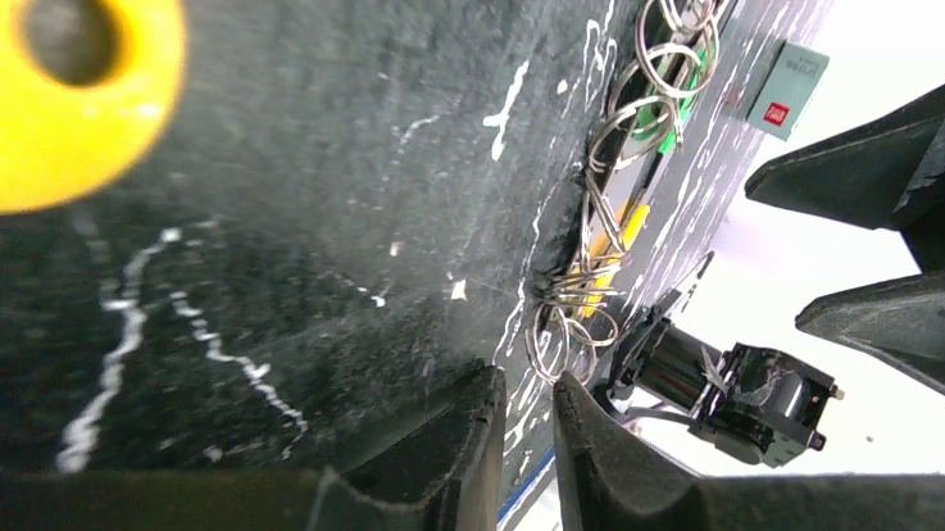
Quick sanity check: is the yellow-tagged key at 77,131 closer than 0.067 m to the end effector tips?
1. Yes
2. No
2. No

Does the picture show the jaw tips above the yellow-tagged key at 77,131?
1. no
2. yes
1. no

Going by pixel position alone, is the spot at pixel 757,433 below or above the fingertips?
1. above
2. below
2. below

